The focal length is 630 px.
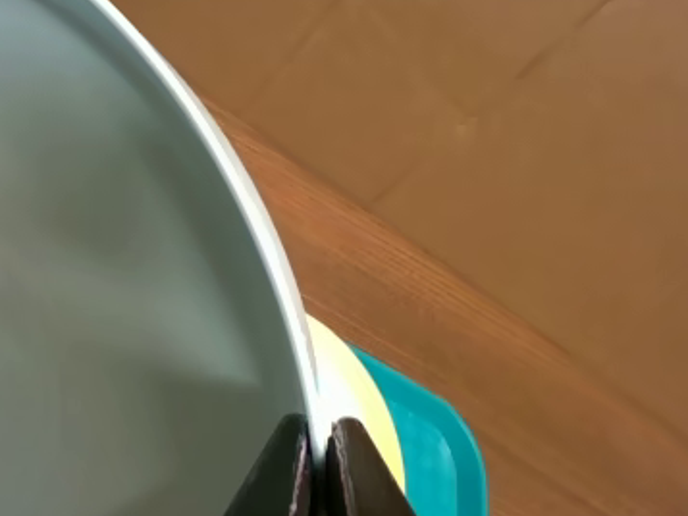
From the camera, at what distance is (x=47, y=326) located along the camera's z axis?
0.428 feet

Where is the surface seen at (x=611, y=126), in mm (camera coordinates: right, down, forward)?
(215, -107, 506)

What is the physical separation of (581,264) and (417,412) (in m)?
0.242

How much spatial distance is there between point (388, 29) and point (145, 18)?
0.191 metres

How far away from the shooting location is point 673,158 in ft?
1.711

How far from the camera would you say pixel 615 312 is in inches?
25.58

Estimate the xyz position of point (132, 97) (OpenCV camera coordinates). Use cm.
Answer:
(-3.7, -2.8, 10.8)

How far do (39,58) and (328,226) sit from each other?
422 millimetres

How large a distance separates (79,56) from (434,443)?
421 mm

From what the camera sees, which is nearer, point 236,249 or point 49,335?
point 236,249

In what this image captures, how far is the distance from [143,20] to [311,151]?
0.175m

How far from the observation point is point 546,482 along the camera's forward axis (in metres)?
0.549

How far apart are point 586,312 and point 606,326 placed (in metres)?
0.030

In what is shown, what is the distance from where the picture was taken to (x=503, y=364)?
1.973ft

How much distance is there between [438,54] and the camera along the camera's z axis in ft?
1.565

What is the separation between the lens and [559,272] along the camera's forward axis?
2.033 feet

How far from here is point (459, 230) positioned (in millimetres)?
596

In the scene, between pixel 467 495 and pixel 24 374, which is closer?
pixel 24 374

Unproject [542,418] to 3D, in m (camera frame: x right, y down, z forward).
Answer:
(0.184, 0.149, 0.596)

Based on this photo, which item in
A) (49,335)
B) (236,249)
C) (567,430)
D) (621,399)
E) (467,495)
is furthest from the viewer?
(621,399)

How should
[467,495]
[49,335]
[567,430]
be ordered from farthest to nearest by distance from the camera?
[567,430], [467,495], [49,335]

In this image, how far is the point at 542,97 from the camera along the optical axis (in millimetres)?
494

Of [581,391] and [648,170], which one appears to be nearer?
[648,170]
